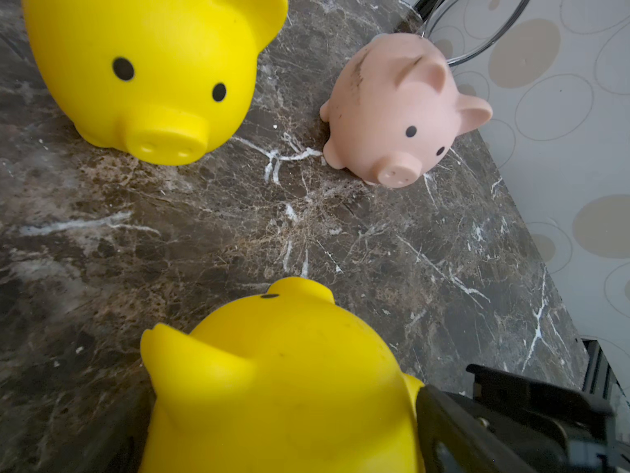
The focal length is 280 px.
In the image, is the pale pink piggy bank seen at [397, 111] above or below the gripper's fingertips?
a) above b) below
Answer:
a
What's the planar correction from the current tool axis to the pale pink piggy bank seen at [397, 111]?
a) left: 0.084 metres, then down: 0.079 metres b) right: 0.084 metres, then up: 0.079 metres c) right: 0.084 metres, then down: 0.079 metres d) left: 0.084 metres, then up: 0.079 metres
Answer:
b
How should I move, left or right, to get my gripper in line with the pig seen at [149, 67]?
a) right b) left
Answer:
b
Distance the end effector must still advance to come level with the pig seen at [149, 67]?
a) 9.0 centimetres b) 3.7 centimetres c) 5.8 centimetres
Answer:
c
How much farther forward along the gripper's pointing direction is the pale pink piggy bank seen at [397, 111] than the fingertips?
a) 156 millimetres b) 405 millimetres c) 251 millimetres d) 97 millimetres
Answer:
a
